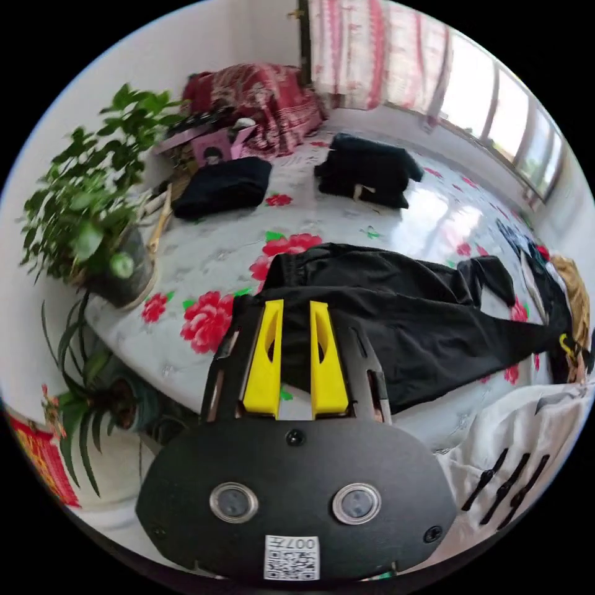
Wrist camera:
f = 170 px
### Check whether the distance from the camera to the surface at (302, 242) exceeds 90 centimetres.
no

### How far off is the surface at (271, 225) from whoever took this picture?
about 0.411 metres

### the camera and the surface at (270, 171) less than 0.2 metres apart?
no

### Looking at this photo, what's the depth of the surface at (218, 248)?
about 0.381 metres

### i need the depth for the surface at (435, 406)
about 0.215 metres

